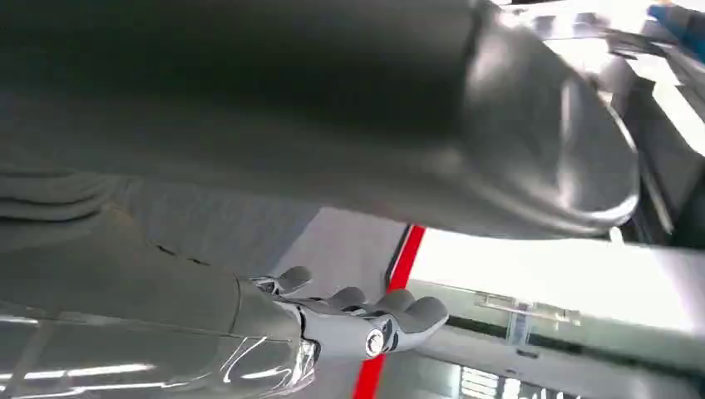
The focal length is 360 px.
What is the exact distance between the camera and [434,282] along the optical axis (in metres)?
3.264

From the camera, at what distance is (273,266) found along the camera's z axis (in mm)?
1876

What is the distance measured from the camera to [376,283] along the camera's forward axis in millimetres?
3323

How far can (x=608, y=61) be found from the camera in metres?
5.993
